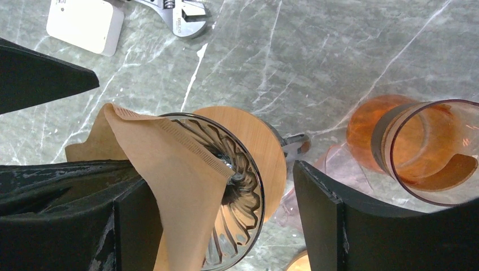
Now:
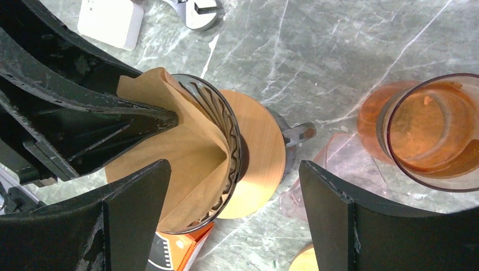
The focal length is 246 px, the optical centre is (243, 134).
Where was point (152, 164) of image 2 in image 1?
moved
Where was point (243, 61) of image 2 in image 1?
[233, 71]
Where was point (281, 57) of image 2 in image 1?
[272, 68]
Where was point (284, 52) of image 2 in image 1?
[275, 63]
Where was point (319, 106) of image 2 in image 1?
[310, 117]
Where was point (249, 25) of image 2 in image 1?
[240, 35]
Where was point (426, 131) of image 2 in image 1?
[408, 141]
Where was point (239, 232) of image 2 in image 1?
hidden
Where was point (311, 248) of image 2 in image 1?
[305, 255]
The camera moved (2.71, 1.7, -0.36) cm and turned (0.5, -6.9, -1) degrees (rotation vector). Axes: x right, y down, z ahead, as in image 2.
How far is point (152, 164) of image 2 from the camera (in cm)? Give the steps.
Match in image 1: it moved, so can't triangulate
Depth: about 13.1 cm
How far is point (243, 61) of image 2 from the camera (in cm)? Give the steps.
Match in image 1: (233, 71)
Lens distortion: small
Without the rotation = (233, 71) rotated by (-0.5, 6.9, 1) degrees = (264, 73)
Parallax in x = 264 - 243 = 21 px
Pixels from centre = 264 - 243 = 21 px
Depth = (focal length * move right - pixels from centre * move ahead) / parallax = (246 * 2.71 - 21 * (-0.36)) / 21 = (666.66 - (-7.56)) / 21 = 674.22 / 21 = 32.1 cm
